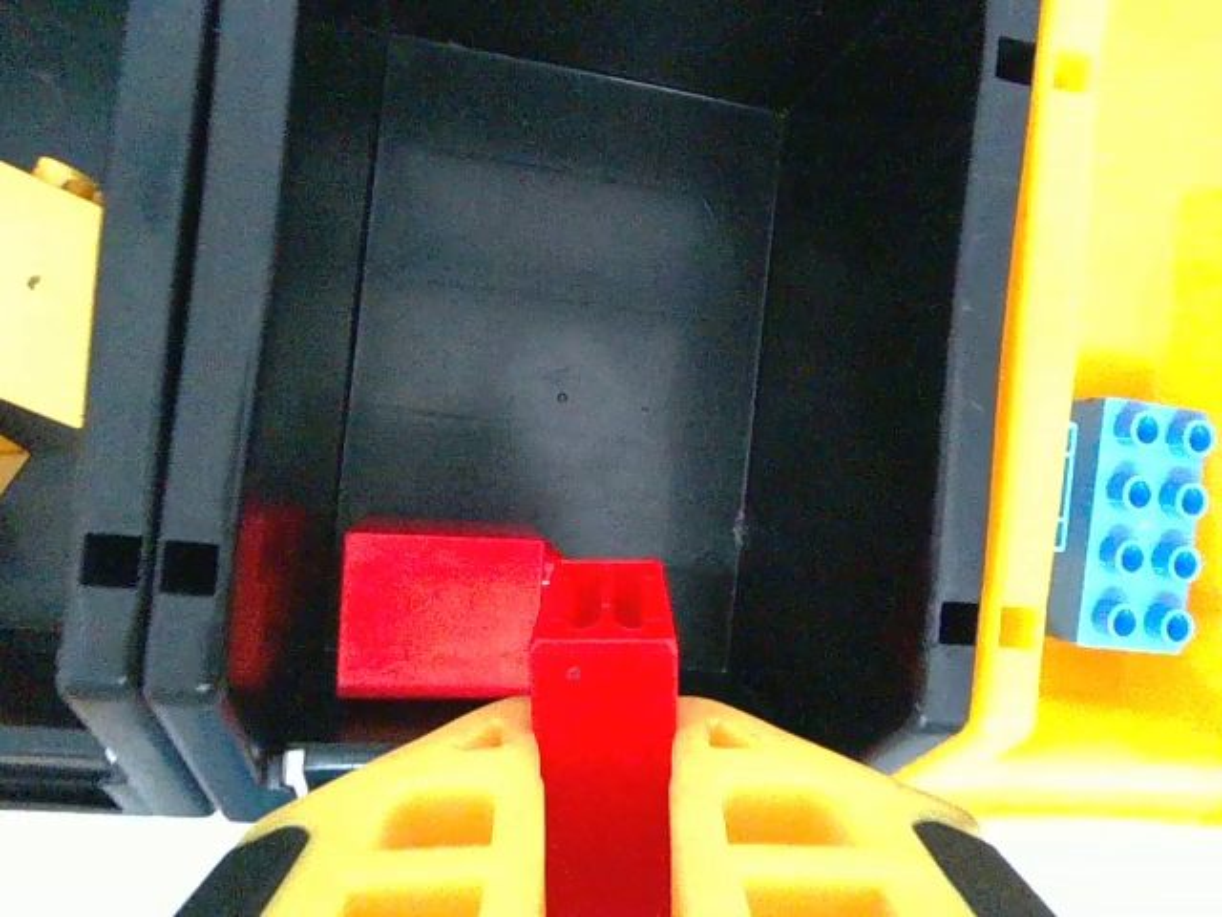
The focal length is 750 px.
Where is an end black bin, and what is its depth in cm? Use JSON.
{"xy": [592, 276], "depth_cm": 18.0}
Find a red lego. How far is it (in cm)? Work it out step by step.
Location: (604, 650)
Opposite edges: (537, 739), (673, 739)
Size in pixels = 673 - 537 = 136 px
Real size ~ 1.3 cm
Distance from the camera = focal length * real size / size in pixels = 750 * 1.3 / 136 = 7.2 cm
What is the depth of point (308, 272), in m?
0.12
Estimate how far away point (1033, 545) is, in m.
0.12
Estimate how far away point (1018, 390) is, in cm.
11.6
